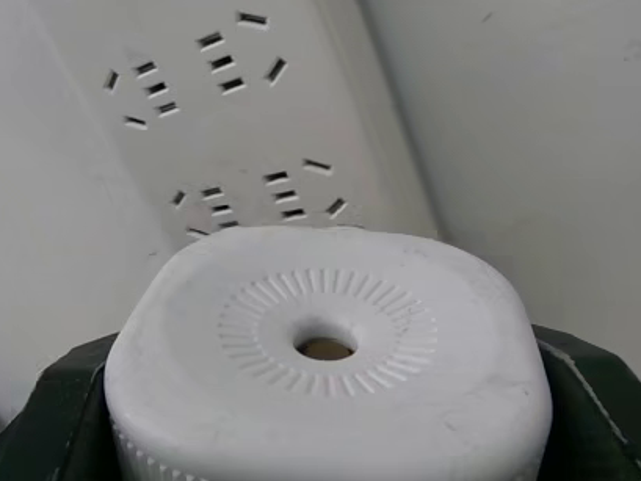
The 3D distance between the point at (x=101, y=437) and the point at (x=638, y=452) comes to 6 cm.
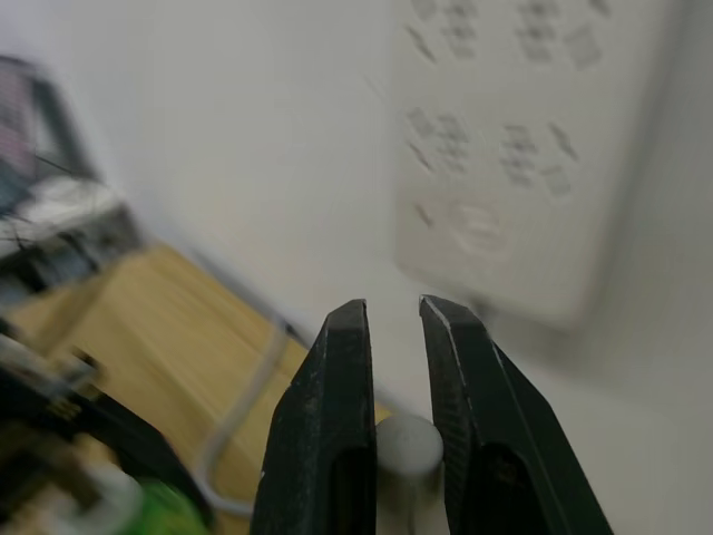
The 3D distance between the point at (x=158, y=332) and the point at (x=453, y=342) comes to 50 cm.
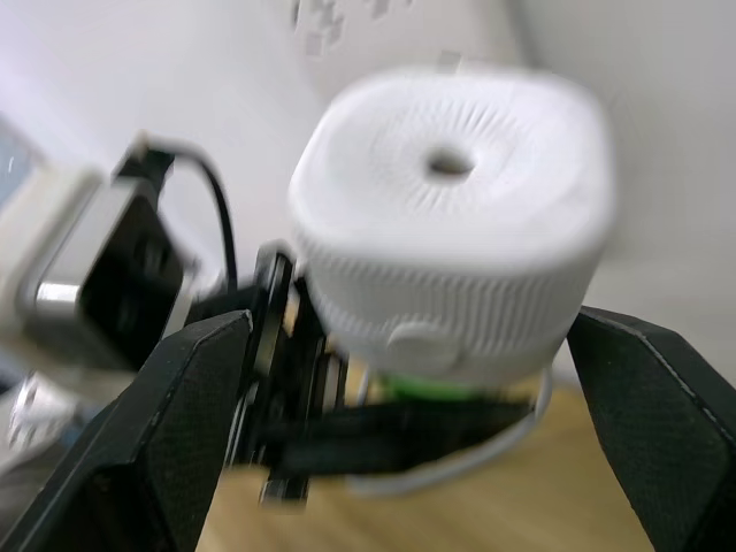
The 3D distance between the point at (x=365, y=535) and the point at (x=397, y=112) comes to 35 cm.
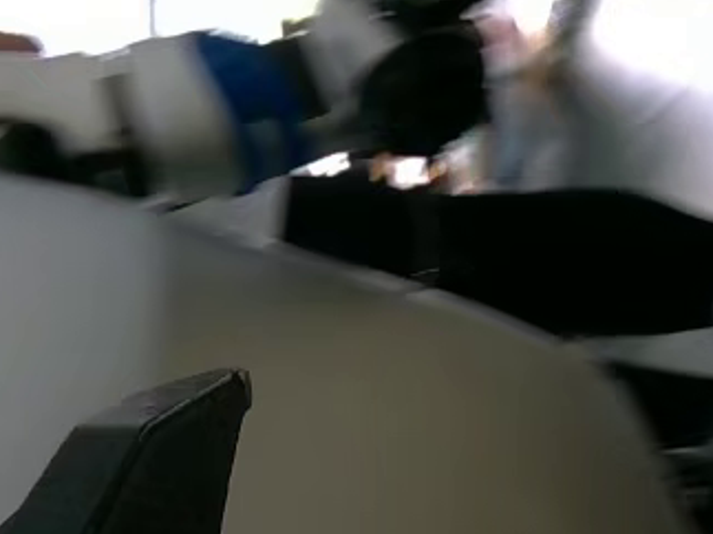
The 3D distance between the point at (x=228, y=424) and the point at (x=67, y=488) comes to 3 cm.
